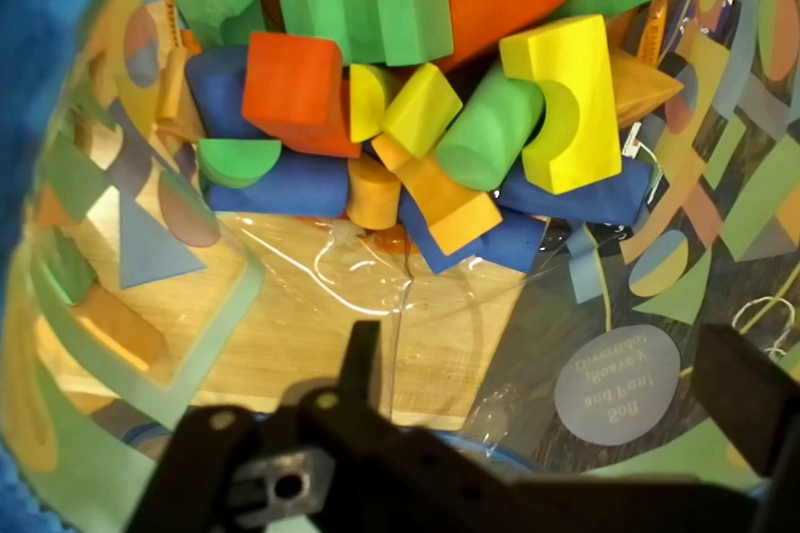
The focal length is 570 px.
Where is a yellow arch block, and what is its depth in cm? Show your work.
Pixel: (373, 82)
Opposite edges: (374, 66), (374, 135)
Span in pixels = 135 - 66 = 69 px
Real span ≈ 3.3 cm
Depth = focal length * real span / span in pixels = 570 * 3.3 / 69 = 27.3 cm
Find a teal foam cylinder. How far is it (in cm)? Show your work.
Pixel: (477, 153)
Opposite edges: (462, 112), (521, 148)
Span in pixels = sqrt((521 - 462)^2 + (148 - 112)^2) = 69 px
Real span ≈ 3.6 cm
Depth = focal length * real span / span in pixels = 570 * 3.6 / 69 = 29.7 cm
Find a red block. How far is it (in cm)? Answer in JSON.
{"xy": [294, 107], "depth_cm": 24.4}
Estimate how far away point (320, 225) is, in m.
0.371
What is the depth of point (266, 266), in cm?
41.2
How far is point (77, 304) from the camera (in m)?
0.373
